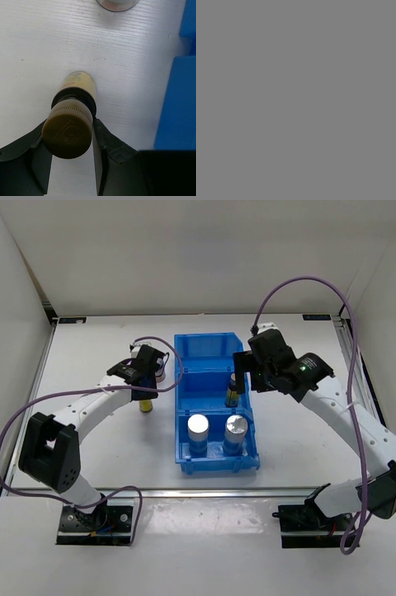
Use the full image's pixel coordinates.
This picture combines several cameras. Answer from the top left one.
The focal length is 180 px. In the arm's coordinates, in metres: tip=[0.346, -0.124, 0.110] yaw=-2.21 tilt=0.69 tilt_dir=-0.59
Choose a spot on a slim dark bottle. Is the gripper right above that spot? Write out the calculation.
Slim dark bottle: at (74, 89)
Going straight down, the gripper lands at: (73, 122)
Gap right in the image ≈ 0.001 m
Gap up in the image ≈ 0.027 m
Image right, in the arm's axes = (cos(yaw), sin(yaw)) = (cos(-2.21), sin(-2.21)) = (-0.597, -0.803)
Image up, in the arm's axes = (-sin(yaw), cos(yaw)) = (0.803, -0.597)
Move = gap right · image right + gap up · image up = 0.001 · (-0.597, -0.803) + 0.027 · (0.803, -0.597) = (0.021, -0.017) m
New position = tip + move = (0.346, -0.124) + (0.021, -0.017) = (0.367, -0.141) m
Length of the move = √(0.021² + (-0.017)²) = 0.027 m
Lined up (within 0.02 m)? 0.027 ≥ 0.02, so no
